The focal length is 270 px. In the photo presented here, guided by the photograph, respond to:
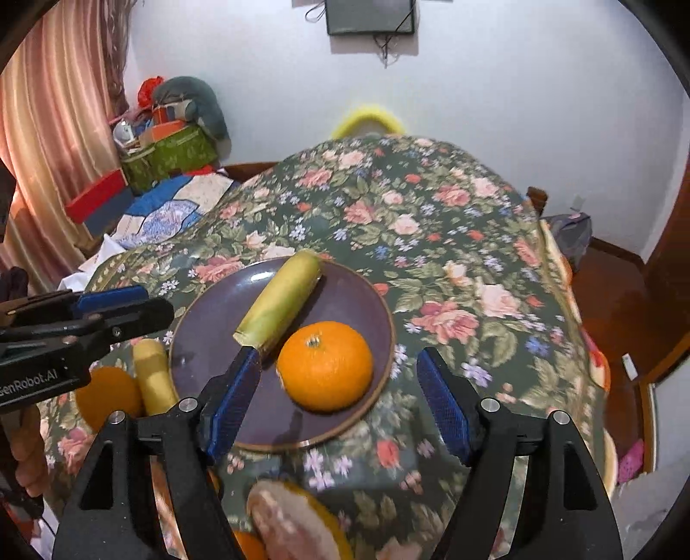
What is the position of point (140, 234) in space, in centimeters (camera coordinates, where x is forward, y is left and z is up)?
(70.3, 65.9, 17.0)

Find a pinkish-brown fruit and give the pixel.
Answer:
[293,521]

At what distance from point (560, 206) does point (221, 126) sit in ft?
6.809

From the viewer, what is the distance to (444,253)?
29.9cm

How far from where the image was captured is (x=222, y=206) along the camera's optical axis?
0.515 m

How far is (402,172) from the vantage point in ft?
1.454

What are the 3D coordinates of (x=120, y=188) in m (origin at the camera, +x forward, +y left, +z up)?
(0.768, 0.887, 0.401)

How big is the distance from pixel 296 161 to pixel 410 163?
24.8cm

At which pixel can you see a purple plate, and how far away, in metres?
(216,310), 0.244 metres

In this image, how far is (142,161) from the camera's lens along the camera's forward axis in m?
1.118

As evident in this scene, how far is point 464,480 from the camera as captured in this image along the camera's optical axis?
131 mm

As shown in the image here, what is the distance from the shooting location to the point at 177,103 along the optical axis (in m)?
1.081

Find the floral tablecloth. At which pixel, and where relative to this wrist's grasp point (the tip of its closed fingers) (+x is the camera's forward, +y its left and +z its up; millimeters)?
[431, 241], offset (198, -121, 93)

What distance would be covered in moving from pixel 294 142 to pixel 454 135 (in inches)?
34.37

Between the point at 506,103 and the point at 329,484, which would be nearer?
the point at 329,484

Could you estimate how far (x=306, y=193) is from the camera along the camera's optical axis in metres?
0.413

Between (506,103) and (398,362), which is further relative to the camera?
(506,103)

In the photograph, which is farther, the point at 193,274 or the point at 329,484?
the point at 193,274

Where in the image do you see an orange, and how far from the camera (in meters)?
(326, 364), 0.153 meters

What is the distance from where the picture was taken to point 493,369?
0.192 meters

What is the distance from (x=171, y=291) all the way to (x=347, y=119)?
128.0 cm
